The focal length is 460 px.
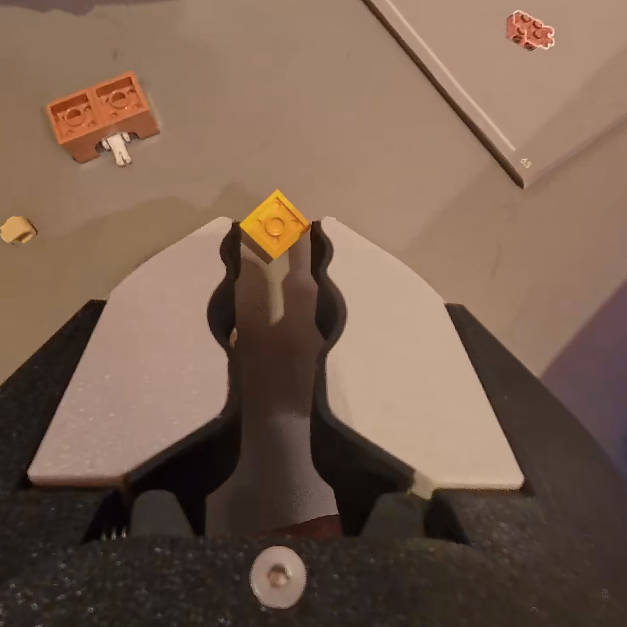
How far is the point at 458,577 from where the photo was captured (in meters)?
0.055

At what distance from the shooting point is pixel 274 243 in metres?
0.141

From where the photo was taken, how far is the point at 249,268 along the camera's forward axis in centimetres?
16.1

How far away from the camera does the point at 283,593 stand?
0.187ft

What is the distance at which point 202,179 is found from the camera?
0.534ft

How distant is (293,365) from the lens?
16.0 cm

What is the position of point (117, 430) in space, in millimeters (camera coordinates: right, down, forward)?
(-29, 17, 69)

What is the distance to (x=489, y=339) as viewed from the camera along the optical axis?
9.1 cm

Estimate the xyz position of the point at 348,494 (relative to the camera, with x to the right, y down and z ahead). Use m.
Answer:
(0.005, 0.028, 0.080)

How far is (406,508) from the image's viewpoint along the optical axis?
0.064 meters

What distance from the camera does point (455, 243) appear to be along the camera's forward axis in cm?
16.7

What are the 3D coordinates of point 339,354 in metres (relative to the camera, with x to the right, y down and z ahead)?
(0.004, 0.007, 0.085)

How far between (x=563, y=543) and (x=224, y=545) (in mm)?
41
